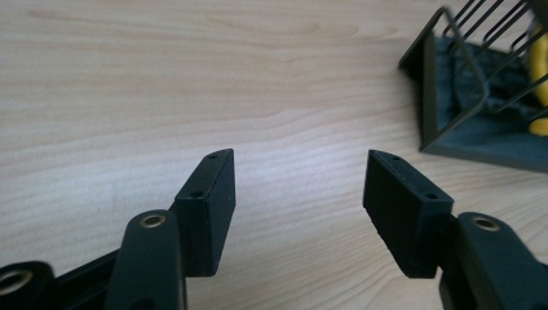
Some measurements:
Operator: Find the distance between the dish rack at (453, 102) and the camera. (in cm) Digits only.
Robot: 20.5
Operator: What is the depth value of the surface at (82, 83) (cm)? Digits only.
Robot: 16.9
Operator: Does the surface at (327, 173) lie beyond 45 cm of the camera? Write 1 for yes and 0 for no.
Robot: 0
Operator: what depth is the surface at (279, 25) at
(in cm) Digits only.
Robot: 24.4
